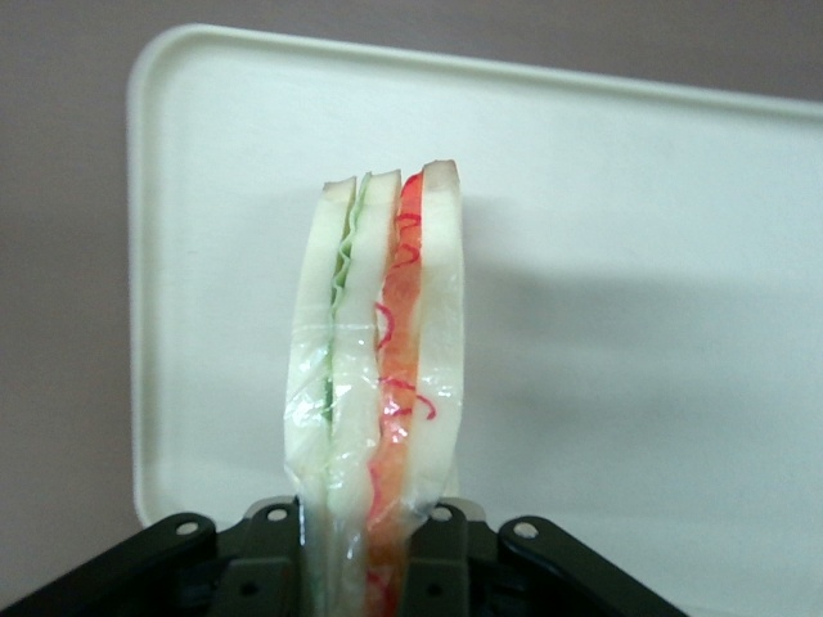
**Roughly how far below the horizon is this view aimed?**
75°.

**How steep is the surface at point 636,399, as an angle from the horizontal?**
0°.

